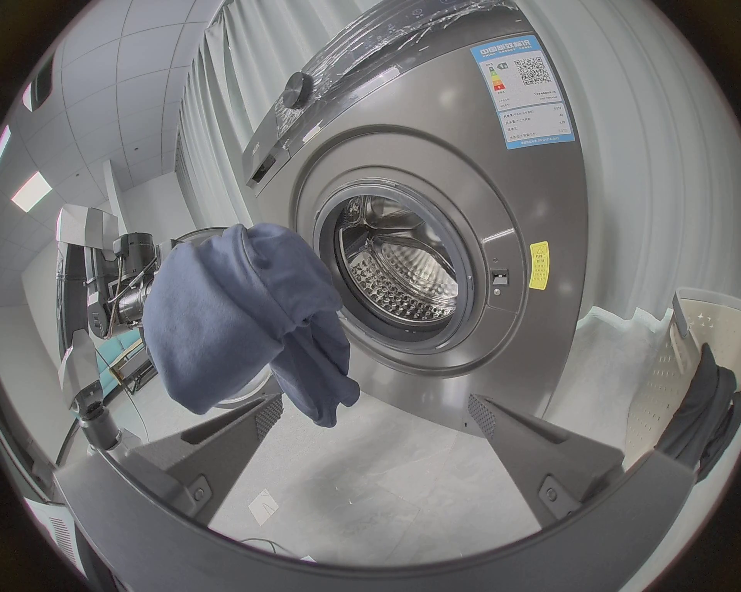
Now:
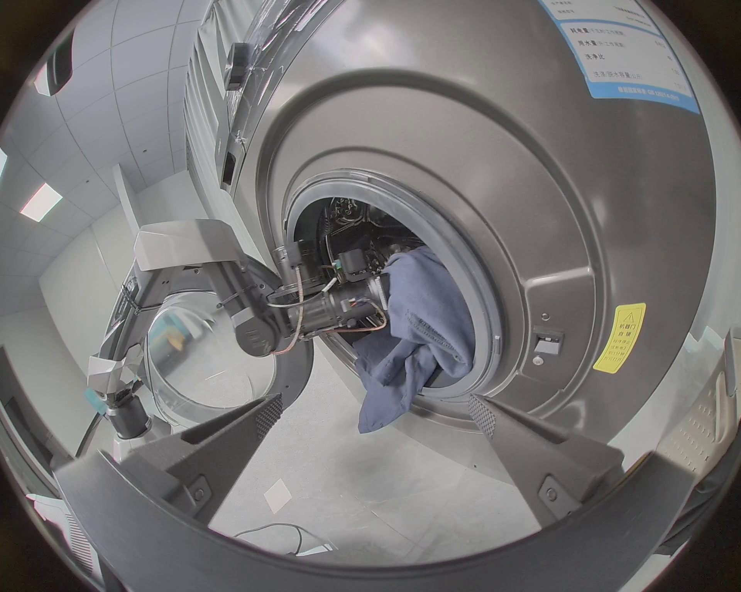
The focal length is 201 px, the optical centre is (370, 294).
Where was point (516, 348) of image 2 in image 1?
[483, 286]
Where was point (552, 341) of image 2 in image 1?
[502, 276]
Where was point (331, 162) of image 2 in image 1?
[364, 172]
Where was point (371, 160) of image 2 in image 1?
[394, 173]
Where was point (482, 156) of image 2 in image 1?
[455, 174]
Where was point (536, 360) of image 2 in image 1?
[496, 291]
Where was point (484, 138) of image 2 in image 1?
[456, 166]
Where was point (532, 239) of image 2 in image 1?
[481, 215]
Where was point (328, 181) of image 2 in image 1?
[362, 183]
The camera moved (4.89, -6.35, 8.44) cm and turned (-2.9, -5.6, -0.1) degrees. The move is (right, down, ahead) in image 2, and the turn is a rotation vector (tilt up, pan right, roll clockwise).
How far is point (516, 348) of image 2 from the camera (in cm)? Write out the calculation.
In image 1: (483, 286)
Lens distortion: too large to triangulate
Depth by eye: about 13.0 cm
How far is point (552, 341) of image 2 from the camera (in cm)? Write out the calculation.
In image 1: (502, 276)
Lens distortion: too large to triangulate
Depth by eye: about 10.6 cm
